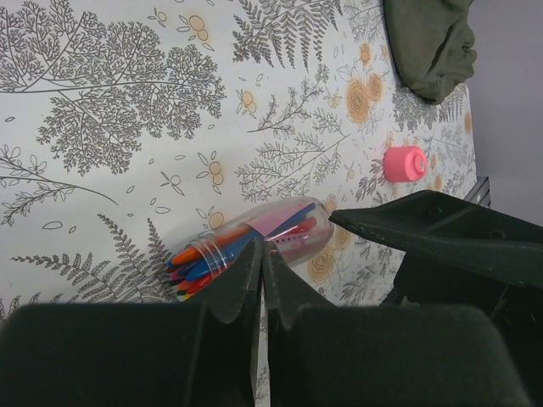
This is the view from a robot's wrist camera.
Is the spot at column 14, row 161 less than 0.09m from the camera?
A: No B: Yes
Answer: A: No
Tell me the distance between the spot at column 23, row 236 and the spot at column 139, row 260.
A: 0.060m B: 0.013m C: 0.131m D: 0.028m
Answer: A: 0.060m
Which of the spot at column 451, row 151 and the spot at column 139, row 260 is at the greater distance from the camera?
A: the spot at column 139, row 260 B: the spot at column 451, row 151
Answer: B: the spot at column 451, row 151
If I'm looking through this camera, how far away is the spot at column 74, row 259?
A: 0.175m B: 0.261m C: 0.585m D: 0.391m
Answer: A: 0.175m
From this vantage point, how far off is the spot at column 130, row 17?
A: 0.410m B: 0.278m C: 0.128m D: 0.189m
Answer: D: 0.189m
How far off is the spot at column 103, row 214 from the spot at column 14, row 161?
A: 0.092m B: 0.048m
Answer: B: 0.048m
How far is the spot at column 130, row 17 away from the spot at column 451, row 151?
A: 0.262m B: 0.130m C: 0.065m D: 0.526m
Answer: D: 0.526m
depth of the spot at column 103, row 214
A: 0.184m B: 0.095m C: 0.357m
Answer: A: 0.184m
